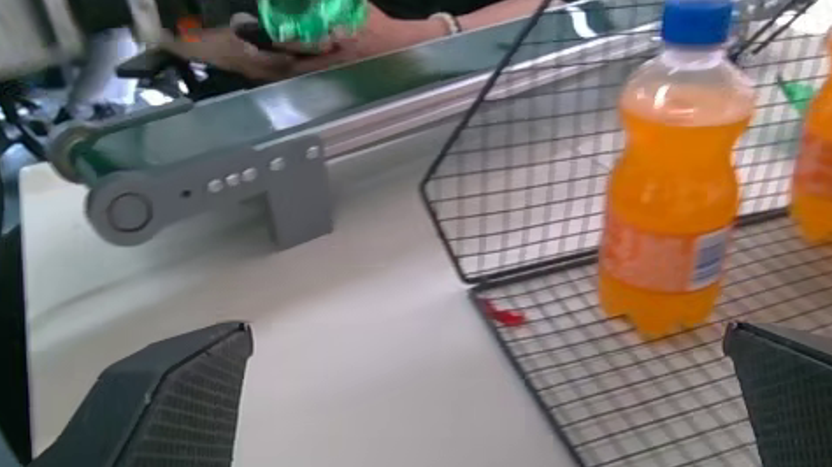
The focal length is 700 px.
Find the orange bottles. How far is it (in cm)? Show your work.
Location: (680, 164)
Edges: (620, 157), (736, 178)
Apparent size = √((736 − 620)² + (178 − 157)²) = 118 px
Real size ≈ 5.1 cm
Distance from the camera = focal length × real size ÷ apparent size = 700 × 5.1 ÷ 118 = 30.3 cm
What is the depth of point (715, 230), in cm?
31.3
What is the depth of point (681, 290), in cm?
32.9
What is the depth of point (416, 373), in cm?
34.6
